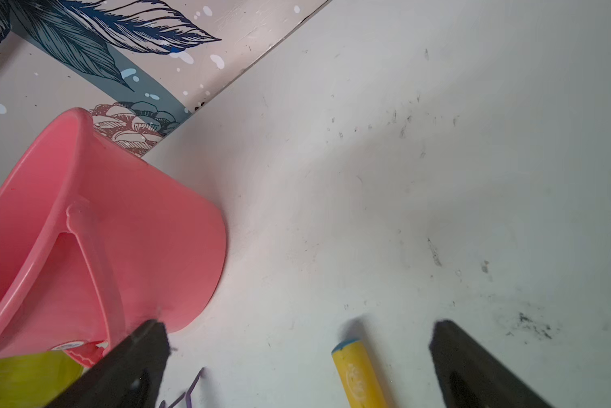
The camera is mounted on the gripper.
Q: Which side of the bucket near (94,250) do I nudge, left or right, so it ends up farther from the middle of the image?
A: Right
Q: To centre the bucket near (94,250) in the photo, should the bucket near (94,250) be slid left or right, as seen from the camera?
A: Right
